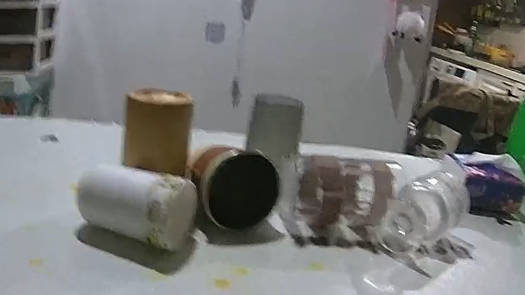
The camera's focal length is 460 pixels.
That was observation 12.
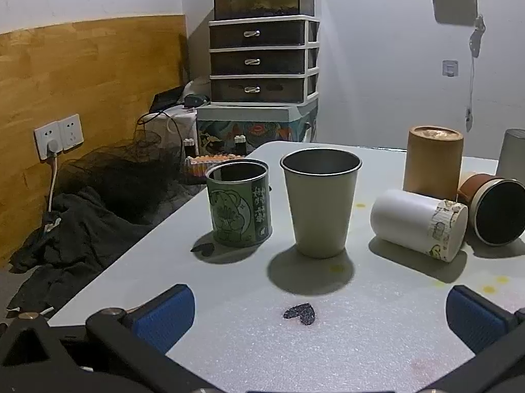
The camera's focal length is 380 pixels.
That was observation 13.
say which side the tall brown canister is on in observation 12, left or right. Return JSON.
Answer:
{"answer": "left"}
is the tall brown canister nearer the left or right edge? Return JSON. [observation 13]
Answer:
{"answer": "right"}
